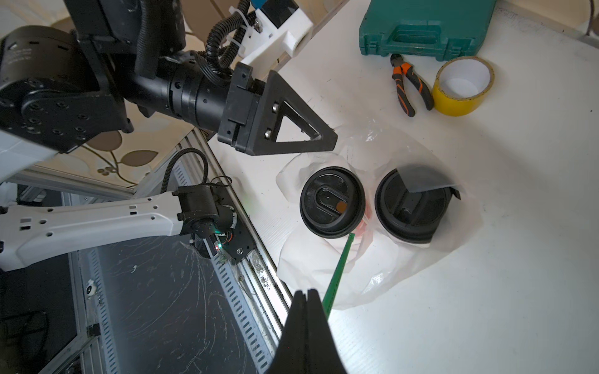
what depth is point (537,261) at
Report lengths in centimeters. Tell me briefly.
The distance between the lens and point (537,261) is 32.3 centimeters.
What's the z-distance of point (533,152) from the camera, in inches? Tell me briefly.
Point (533,152) sits 14.2 inches from the camera.
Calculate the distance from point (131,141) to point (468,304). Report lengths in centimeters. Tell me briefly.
Point (131,141) and point (468,304) are 83.7 centimeters apart.
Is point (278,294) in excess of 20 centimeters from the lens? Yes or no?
Yes
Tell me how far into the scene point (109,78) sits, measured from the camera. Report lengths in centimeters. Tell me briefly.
Along the camera's viewing axis, point (109,78) is 17.7 centimeters out.
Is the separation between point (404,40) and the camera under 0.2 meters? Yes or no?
No
